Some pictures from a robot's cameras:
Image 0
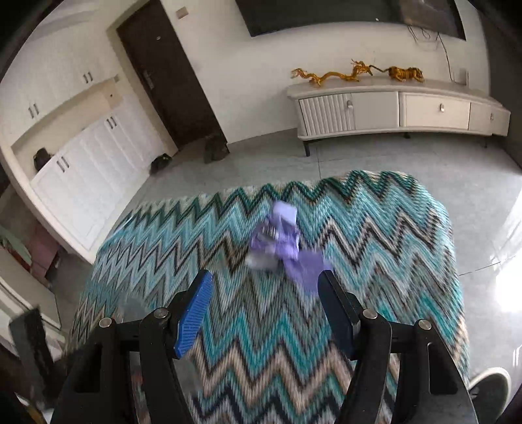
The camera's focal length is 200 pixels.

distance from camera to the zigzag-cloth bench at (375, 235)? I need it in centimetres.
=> ~18.8 cm
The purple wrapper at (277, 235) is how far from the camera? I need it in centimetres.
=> ~18.2 cm
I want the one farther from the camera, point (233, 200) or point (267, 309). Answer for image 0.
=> point (233, 200)
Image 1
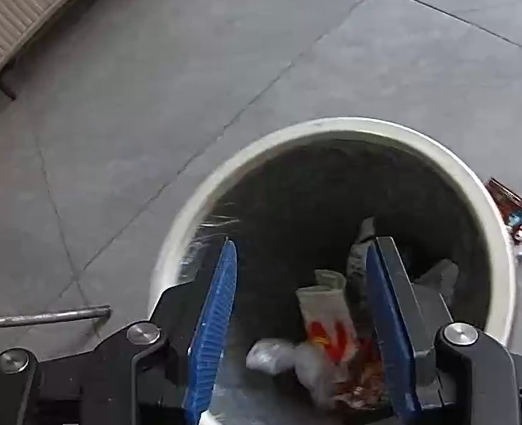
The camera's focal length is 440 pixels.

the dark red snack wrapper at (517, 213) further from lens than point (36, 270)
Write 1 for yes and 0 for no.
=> 0
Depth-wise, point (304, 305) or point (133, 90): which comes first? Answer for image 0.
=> point (304, 305)
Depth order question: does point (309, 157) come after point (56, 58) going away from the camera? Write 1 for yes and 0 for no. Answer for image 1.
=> 0
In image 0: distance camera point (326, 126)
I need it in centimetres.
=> ~100.8 cm
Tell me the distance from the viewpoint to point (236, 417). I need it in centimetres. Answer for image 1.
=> ~28.4 cm
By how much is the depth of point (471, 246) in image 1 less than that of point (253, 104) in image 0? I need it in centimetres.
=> 96.6 cm
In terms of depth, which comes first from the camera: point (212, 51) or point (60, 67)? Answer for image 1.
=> point (212, 51)
